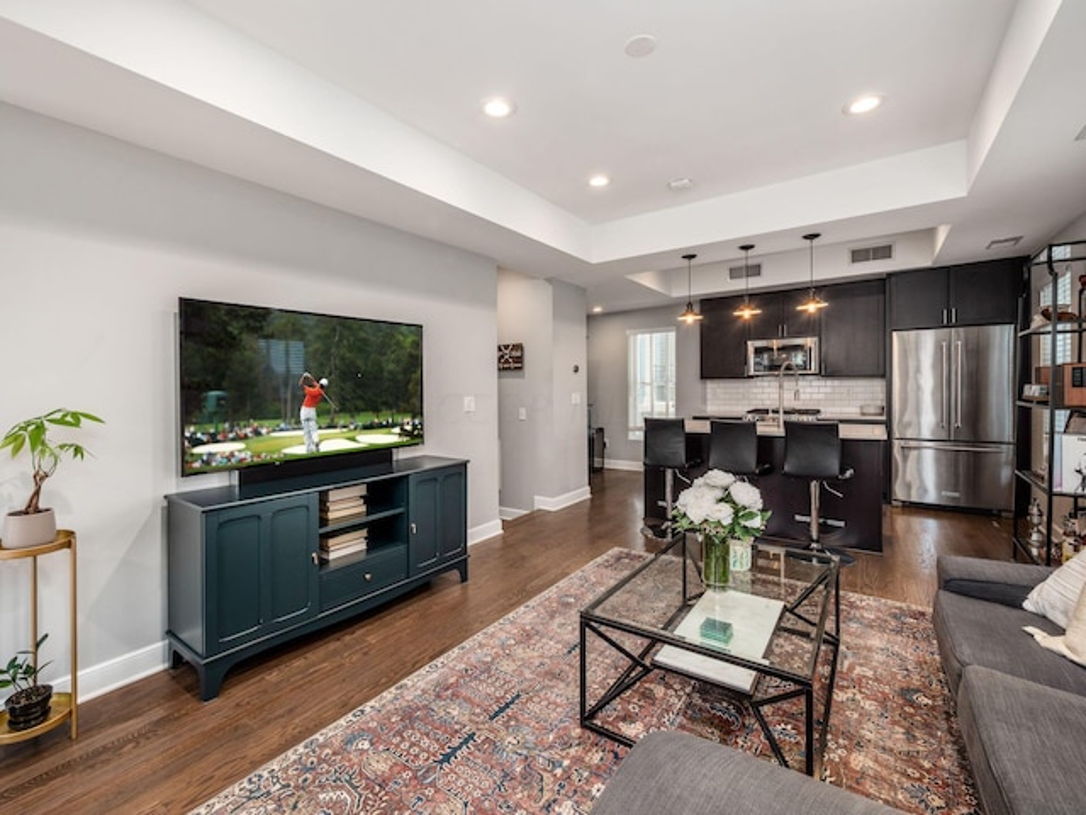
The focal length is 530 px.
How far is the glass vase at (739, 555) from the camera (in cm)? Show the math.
Opposite edges: (741, 540), (741, 572)
True size ≈ 14.8 cm
Apparent size = 572 − 540 = 32 px
Depth = focal length × true size ÷ apparent size = 530 × 14.8 ÷ 32 = 245.1 cm
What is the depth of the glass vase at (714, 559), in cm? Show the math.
Opposite edges: (716, 538), (715, 589)
True size ≈ 22.3 cm
Apparent size = √((716 − 715)² + (589 − 538)²) = 51 px
Depth = focal length × true size ÷ apparent size = 530 × 22.3 ÷ 51 = 231.7 cm
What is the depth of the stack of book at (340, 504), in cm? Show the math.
Opposite edges: (320, 507), (367, 507)
True size ≈ 26.3 cm
Apparent size = 367 − 320 = 47 px
Depth = focal length × true size ÷ apparent size = 530 × 26.3 ÷ 47 = 296.6 cm
